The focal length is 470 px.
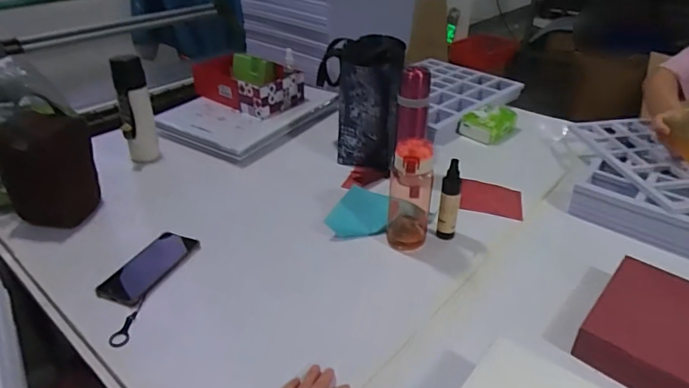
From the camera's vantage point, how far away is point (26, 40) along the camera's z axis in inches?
67.13

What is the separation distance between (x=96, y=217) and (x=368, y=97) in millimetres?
618

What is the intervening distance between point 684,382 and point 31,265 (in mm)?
1052

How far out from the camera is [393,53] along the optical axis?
1.013m

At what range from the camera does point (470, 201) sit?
0.995 metres

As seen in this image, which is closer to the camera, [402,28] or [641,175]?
[641,175]

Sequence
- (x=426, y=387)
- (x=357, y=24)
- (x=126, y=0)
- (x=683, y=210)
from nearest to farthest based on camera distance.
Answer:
(x=426, y=387)
(x=683, y=210)
(x=357, y=24)
(x=126, y=0)

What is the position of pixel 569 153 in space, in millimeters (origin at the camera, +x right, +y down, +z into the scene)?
(577, -105, 1199)

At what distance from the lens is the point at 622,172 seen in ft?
3.177

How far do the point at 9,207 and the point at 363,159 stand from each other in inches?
30.56

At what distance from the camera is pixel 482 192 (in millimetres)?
1046

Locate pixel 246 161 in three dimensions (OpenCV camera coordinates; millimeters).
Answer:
(-239, -79, 1144)

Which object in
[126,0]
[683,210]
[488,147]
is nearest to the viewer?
[683,210]

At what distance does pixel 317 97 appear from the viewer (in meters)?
1.396

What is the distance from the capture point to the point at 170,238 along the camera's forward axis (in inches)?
34.46

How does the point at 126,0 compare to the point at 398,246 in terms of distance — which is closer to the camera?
the point at 398,246

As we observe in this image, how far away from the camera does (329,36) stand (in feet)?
4.332

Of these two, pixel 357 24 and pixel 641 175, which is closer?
pixel 641 175

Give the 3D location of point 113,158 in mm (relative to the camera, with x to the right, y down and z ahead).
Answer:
(-515, -79, 1043)

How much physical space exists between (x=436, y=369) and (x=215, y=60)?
112.6 centimetres

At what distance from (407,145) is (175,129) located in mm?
653

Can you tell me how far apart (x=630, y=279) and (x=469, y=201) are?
34.8 centimetres

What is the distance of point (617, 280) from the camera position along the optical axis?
0.724m
